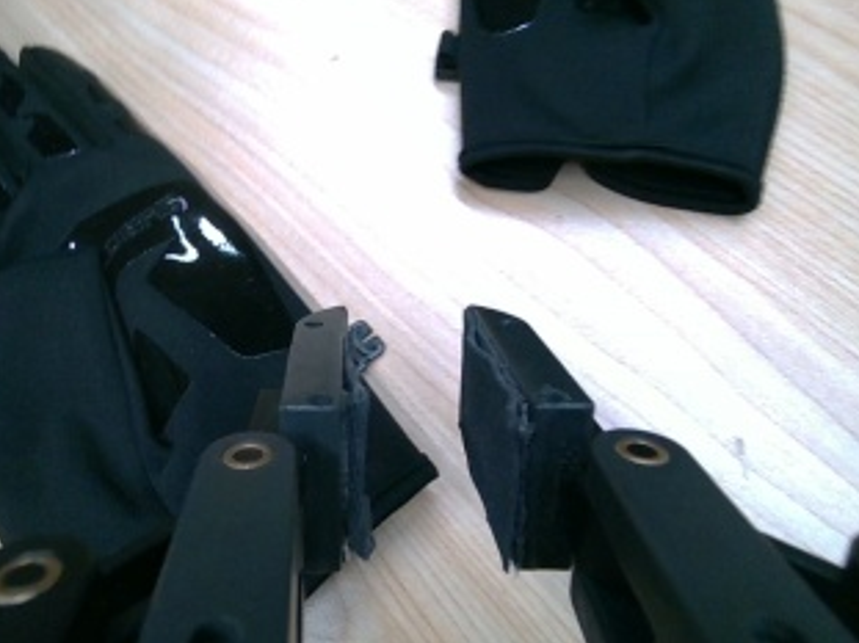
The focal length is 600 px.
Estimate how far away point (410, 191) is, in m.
0.182
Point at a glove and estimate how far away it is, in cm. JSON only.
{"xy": [617, 73], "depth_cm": 17.1}
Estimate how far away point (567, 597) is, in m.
0.143
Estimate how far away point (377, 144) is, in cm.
18.9
